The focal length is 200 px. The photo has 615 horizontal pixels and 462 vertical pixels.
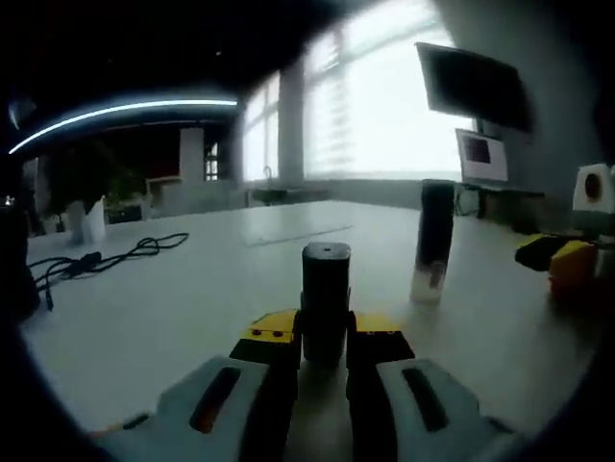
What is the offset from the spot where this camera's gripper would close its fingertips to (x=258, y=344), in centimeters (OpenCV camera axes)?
(-2.1, 0.2, -5.0)

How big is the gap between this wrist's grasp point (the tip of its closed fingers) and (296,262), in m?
0.18

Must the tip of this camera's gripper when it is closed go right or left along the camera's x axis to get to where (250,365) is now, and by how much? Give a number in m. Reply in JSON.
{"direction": "left", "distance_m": 0.020}

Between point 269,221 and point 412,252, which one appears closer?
point 412,252

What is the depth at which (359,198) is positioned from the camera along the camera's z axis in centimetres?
161.3

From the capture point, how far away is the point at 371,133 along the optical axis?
1416mm

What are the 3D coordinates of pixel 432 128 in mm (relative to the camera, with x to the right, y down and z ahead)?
(743, -584, 1015)

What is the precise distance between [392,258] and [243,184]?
3.70 m

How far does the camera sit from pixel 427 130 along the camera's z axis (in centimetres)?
105.2

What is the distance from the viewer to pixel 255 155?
3.08 meters

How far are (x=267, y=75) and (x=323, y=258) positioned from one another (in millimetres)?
3551

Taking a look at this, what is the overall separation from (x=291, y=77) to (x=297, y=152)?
109.0 centimetres

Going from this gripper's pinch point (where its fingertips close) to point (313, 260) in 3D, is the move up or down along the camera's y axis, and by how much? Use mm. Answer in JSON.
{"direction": "up", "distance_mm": 34}

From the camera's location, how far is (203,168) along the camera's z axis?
13.157 ft

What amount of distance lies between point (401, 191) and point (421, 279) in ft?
4.13

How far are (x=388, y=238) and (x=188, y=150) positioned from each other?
471.3 cm

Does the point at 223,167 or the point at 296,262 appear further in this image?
the point at 223,167

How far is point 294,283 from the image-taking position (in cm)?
23.4

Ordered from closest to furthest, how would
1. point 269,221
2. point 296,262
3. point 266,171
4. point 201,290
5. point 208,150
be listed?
point 201,290, point 296,262, point 269,221, point 266,171, point 208,150

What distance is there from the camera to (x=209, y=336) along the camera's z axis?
13.0 cm

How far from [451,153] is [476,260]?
99.7 centimetres

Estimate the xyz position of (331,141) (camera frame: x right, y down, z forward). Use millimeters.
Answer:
(161, -752, 1781)

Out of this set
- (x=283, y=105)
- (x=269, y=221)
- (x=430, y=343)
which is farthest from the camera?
(x=283, y=105)

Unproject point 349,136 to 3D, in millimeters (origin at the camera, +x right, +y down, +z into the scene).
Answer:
(301, -727, 1600)

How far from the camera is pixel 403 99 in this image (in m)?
1.13

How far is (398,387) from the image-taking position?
0.04 meters

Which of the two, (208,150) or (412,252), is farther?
(208,150)
